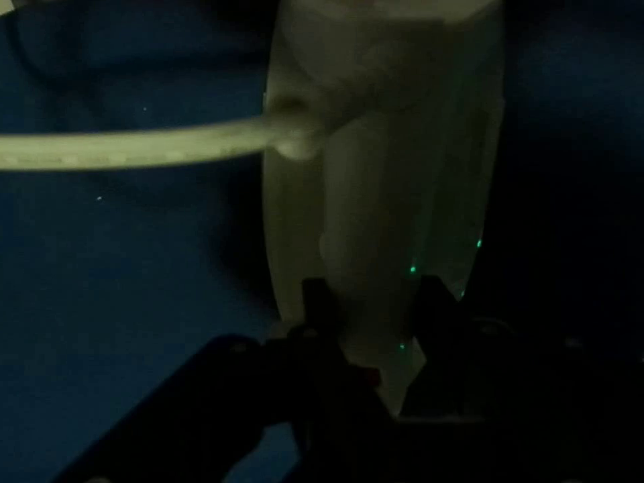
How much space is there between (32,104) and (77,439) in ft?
0.811

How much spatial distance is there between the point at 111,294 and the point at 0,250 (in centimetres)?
7.6

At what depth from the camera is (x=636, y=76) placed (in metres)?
0.246

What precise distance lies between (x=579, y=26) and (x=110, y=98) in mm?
240

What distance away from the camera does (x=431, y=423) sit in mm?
98

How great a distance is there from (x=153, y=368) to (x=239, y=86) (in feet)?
0.645

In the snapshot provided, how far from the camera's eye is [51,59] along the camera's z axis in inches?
10.25

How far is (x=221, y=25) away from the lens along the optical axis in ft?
0.820

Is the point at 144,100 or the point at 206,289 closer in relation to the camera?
the point at 144,100

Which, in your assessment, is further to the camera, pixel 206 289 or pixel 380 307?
pixel 206 289

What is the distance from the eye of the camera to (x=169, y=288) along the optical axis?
0.998ft

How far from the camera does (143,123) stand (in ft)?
0.885

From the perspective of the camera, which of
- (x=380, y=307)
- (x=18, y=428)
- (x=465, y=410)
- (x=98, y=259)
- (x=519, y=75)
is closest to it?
(x=465, y=410)

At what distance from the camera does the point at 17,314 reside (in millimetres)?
319

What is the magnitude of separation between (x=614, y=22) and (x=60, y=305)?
0.348 m

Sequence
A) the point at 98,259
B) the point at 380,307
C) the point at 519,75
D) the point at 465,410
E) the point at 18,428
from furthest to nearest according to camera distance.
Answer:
the point at 18,428 > the point at 98,259 > the point at 519,75 > the point at 380,307 > the point at 465,410

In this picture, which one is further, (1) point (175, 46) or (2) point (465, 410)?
(1) point (175, 46)

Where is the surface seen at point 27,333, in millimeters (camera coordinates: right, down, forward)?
(-202, 63, 325)

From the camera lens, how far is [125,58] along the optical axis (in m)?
0.259

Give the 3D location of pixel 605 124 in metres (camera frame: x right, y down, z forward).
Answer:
(0.139, -0.058, 0.255)

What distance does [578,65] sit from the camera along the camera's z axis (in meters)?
0.247

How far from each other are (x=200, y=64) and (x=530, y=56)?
165 millimetres

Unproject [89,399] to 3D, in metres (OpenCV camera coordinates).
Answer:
(-0.168, 0.115, 0.345)
